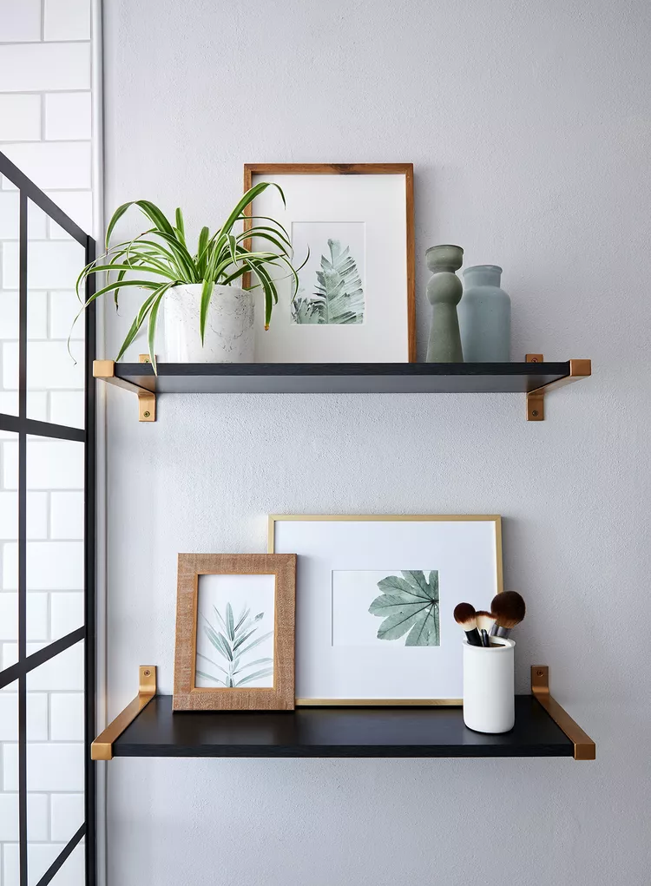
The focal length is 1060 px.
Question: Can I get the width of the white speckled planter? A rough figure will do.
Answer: 0.1 metres.

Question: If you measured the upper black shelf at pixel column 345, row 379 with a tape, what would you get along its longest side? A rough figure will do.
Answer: 0.6 metres.

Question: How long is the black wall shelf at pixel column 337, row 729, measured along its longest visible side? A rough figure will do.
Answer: 0.6 metres.

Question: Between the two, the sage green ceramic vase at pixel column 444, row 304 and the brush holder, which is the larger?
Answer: The sage green ceramic vase.

